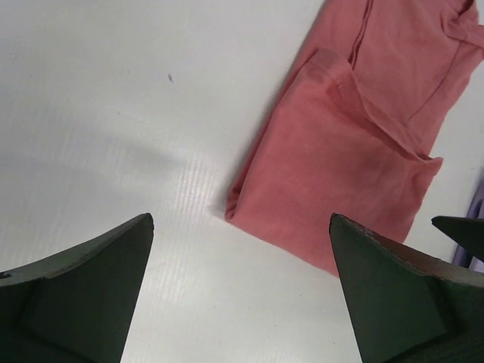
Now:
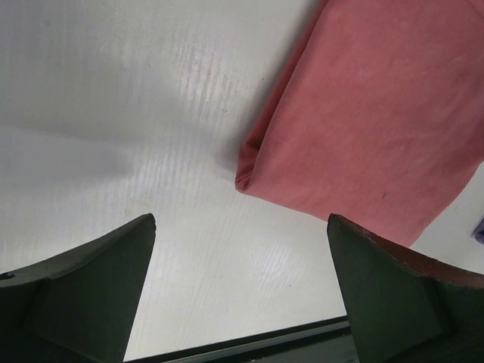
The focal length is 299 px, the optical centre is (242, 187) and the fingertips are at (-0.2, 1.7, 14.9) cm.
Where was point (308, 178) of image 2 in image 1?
[277, 216]
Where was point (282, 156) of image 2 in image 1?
[256, 197]
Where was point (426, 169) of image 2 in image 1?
[372, 218]
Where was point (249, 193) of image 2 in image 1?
[234, 222]
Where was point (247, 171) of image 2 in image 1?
[232, 208]
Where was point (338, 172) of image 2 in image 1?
[300, 214]
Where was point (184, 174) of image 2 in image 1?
[189, 212]
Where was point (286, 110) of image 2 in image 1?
[257, 166]
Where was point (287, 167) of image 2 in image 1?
[261, 206]
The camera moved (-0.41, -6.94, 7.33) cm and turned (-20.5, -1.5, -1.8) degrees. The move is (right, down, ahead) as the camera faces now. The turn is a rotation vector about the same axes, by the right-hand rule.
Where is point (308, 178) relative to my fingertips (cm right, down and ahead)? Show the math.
In image 1: (277, 216)
Lens distortion: small
With the camera's turn undone = (277, 216) rotated by (20.5, 1.5, 1.8) degrees = (287, 108)
Parallax in y = 108 - 178 = -70 px
Pixels from centre = 108 - 187 = -79 px
Depth = (focal length * move down - pixels from centre * move ahead) / parallax = (299 * (-6.94) - (-79) * 7.33) / (-70) = (-2075.06 - (-579.07)) / (-70) = -1495.99 / (-70) = 21.4 cm
Right of the camera = (x - centre x) * depth / focal length = (308 - 242) * 21.4 / 299 = 4.7 cm
Down from the camera = (y - centre y) * depth / focal length = (178 - 187) * 21.4 / 299 = -0.6 cm
From the fingertips = (right, down, depth) - fingertips = (4.7, -0.6, 21.4) - (-0.2, 1.7, 14.9) = (4.9, -2.3, 6.5) cm
Is that point where the fingertips would close? no
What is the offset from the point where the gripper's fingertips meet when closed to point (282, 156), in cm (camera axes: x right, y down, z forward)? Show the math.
In image 1: (256, 197)
Lens distortion: small
With the camera's turn undone = (256, 197) rotated by (20.5, 1.5, 1.8) degrees = (266, 87)
Parallax in y = 87 - 156 = -69 px
Pixels from centre = 87 - 187 = -100 px
Depth = (focal length * move down - pixels from centre * move ahead) / parallax = (299 * (-6.94) - (-100) * 7.33) / (-69) = (-2075.06 - (-733)) / (-69) = -1342.06 / (-69) = 19.5 cm
Right of the camera = (x - centre x) * depth / focal length = (282 - 242) * 19.5 / 299 = 2.6 cm
Down from the camera = (y - centre y) * depth / focal length = (156 - 187) * 19.5 / 299 = -2.0 cm
From the fingertips = (right, down, depth) - fingertips = (2.6, -2.0, 19.5) - (-0.2, 1.7, 14.9) = (2.8, -3.7, 4.6) cm
Is that point where the fingertips would close? no
